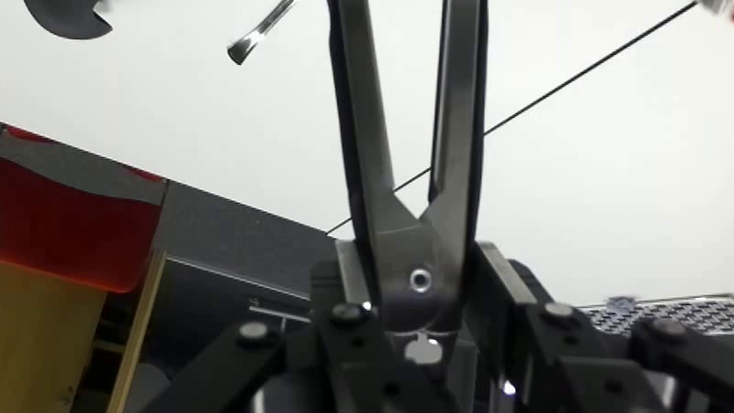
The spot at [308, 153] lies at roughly eight hundred twenty-three millimetres from the camera.
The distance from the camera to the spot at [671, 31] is five hundred forty-eight millimetres.
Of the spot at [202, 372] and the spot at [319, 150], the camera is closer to the spot at [202, 372].
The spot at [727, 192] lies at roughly seven hundred seventy-three millimetres from the camera.
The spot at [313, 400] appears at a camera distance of one hundred twenty-three millimetres.
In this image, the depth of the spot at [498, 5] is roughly five hundred forty-four millimetres.
